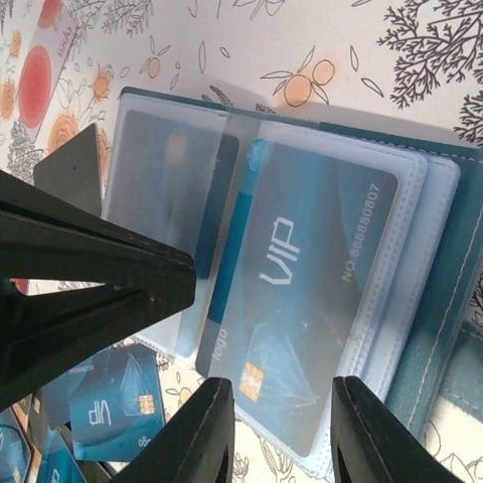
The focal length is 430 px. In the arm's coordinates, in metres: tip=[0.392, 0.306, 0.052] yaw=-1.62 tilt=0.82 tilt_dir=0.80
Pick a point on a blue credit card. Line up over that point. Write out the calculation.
Blue credit card: pixel (314, 201)
Where the gripper would land: (354, 375)
Offset right in the image ≈ -0.010 m
Offset up in the image ≈ 0.049 m
Image right, in the arm's axes = (cos(yaw), sin(yaw)) = (cos(-1.62), sin(-1.62)) = (-0.049, -0.999)
Image up, in the arm's axes = (-sin(yaw), cos(yaw)) = (0.999, -0.049)
Move = offset right × image right + offset up × image up = -0.010 × (-0.049, -0.999) + 0.049 × (0.999, -0.049) = (0.049, 0.008) m
Goal = tip + move = (0.392, 0.306) + (0.049, 0.008) = (0.441, 0.314) m
Length of the move = √(0.049² + 0.008²) = 0.050 m
Already lined up (within 0.02 m)? 0.050 ≥ 0.02, so no
